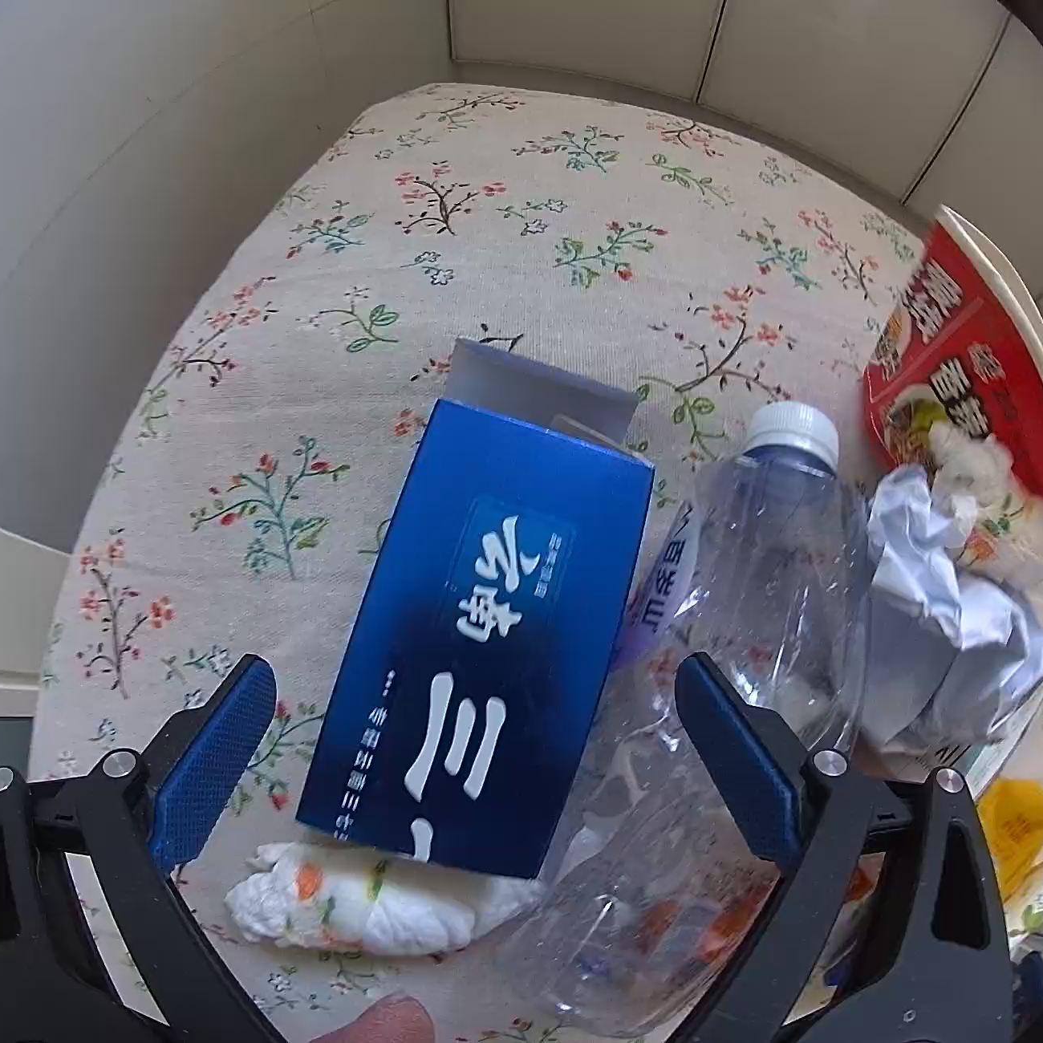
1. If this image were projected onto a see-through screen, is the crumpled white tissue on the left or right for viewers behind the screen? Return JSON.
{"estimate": "right"}
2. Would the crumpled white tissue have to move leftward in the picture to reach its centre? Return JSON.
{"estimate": "no"}
